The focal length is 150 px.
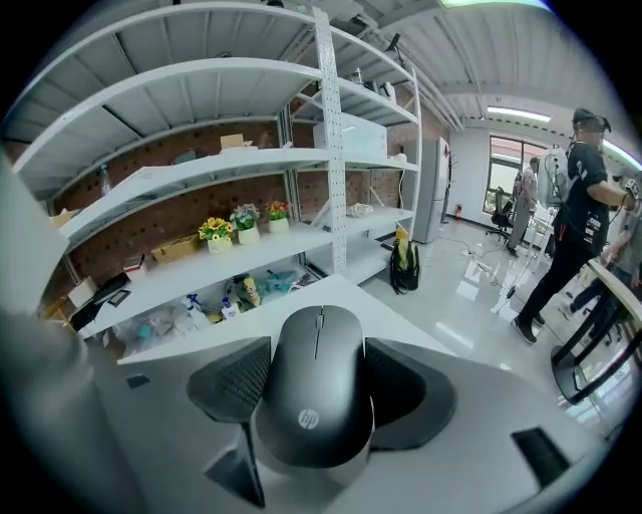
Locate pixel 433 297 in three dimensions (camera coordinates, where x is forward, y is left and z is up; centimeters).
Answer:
(115.5, -105.1, -29.5)

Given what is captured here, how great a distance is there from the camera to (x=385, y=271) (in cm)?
154.0

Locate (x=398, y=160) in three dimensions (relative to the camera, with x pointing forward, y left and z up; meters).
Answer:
(1.019, -0.674, 0.863)

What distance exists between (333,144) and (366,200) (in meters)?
1.308

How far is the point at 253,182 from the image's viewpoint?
107.0 centimetres

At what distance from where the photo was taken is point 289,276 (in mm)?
1105

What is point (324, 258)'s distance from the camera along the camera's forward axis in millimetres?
1501

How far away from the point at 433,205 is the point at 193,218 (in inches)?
106.65

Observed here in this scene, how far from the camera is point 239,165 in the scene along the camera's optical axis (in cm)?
47.5

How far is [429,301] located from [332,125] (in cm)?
145.0

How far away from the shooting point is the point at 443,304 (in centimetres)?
107.3

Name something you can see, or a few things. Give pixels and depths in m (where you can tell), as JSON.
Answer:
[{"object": "dark grey plastic computer mouse", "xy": [316, 387]}, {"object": "small bottles", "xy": [194, 304], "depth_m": 0.698}]

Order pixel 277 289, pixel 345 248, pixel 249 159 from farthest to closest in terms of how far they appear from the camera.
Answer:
1. pixel 277 289
2. pixel 345 248
3. pixel 249 159

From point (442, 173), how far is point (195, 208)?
284.7cm

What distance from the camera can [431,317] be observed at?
99.1cm

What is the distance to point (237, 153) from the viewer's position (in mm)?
452

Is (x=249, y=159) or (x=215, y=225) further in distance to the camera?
(x=215, y=225)

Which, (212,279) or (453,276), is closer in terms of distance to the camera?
(212,279)
